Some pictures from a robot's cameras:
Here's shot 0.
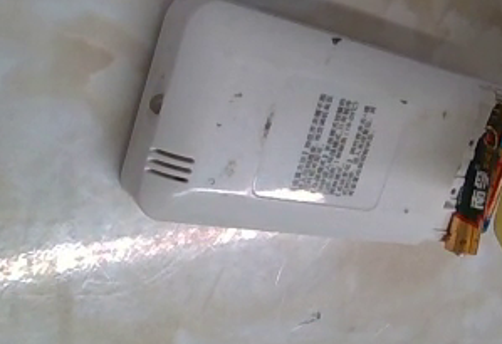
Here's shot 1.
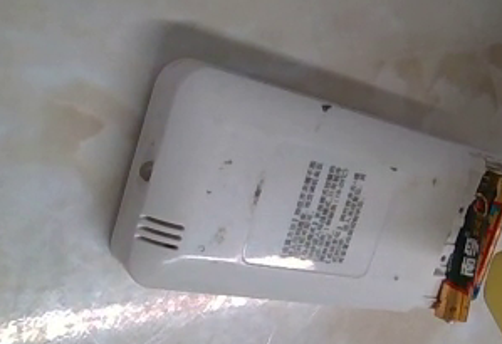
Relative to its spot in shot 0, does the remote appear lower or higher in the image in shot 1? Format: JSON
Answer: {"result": "lower"}
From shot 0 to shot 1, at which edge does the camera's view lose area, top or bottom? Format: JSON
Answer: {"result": "bottom"}
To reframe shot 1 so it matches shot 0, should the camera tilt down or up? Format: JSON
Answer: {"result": "down"}
